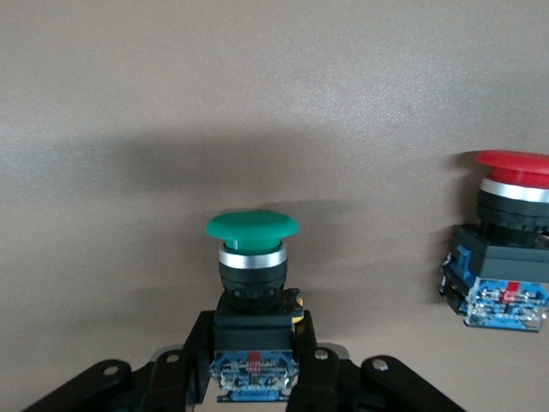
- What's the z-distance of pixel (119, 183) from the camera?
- 16.6cm.
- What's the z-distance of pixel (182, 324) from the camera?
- 18.3cm.
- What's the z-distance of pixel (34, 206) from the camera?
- 17.0cm.
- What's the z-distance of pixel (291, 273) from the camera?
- 17.4cm.
